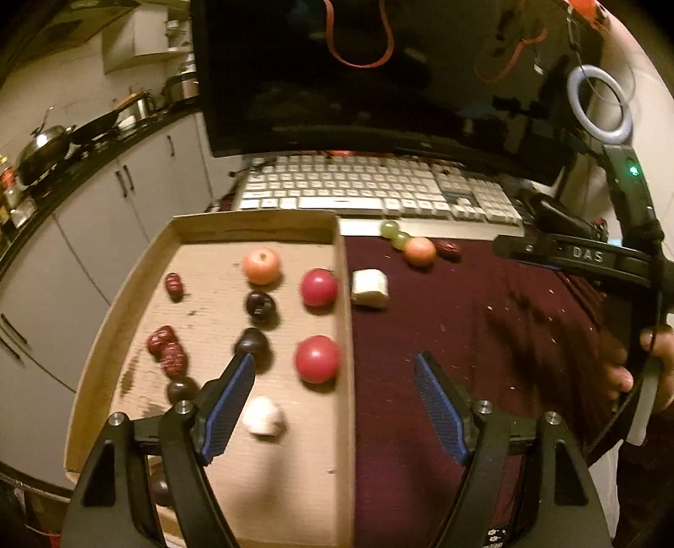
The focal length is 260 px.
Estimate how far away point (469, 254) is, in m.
0.295
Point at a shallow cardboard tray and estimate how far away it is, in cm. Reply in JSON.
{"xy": [286, 493], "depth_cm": 12.3}
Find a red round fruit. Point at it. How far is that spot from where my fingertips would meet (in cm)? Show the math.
Where the fingertips would meet: at (334, 352), depth: about 13.1 cm
Red round fruit: at (316, 354), depth: about 16.4 cm
Ahead = object depth - fingertip depth = 16.4 - 13.1 = 3.3 cm
Right of the fingertips: about -1.1 cm
Down from the fingertips: about 1.0 cm
Total distance = sqrt(ahead^2 + right^2 + down^2) = sqrt(3.3^2 + (-1.1)^2 + 1.0^2) = 3.6 cm
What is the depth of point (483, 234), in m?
0.325
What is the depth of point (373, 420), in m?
0.165
